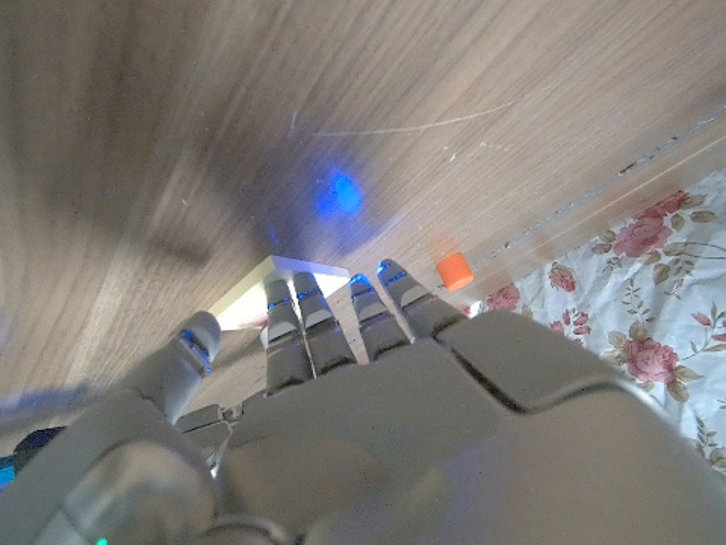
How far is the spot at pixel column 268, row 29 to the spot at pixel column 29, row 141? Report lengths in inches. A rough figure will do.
3in.

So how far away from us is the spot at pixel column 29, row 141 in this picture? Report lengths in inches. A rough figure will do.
3in.

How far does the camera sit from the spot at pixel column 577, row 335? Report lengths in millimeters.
557mm.

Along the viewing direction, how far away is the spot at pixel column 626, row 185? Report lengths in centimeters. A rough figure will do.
37cm.

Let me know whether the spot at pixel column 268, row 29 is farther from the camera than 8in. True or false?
False.

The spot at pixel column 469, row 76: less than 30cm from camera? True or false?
True.

